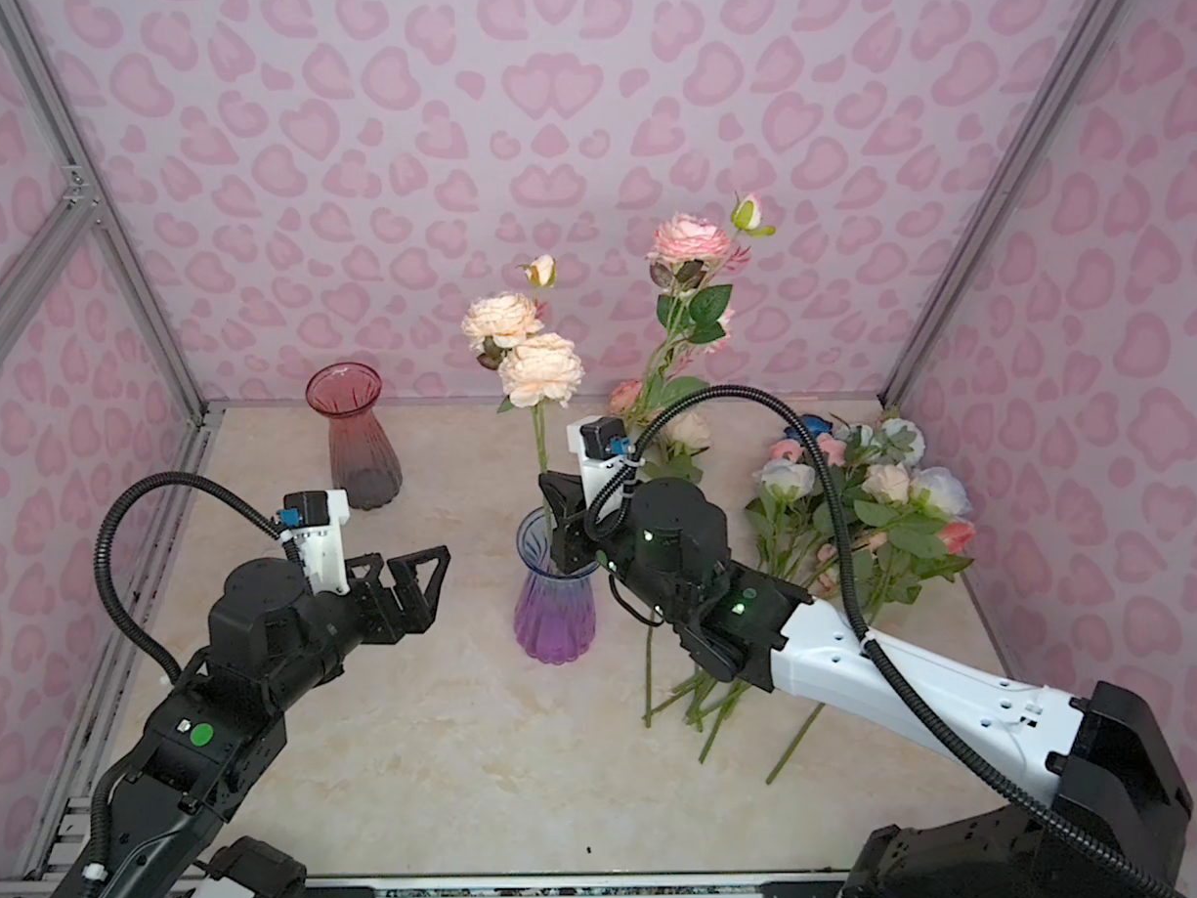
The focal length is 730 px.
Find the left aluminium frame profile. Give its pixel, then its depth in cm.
(67, 218), 89.3 cm
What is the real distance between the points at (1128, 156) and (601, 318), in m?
0.646
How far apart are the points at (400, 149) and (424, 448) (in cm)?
44.8
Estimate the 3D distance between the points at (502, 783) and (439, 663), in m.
0.170
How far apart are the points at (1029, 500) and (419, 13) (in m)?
0.979
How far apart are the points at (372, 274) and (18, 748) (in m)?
0.750
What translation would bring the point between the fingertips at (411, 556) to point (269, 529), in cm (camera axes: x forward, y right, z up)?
-11.1, -10.4, 3.7
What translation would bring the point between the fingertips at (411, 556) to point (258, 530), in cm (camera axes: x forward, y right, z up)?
-11.7, -11.1, 3.7
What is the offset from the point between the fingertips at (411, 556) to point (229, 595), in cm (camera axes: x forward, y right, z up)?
-20.0, -10.3, -0.2
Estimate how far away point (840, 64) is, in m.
0.872
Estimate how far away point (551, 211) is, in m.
1.006
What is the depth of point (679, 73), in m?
0.877
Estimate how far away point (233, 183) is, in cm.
97.2
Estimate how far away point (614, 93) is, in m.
0.898
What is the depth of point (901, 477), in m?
1.015
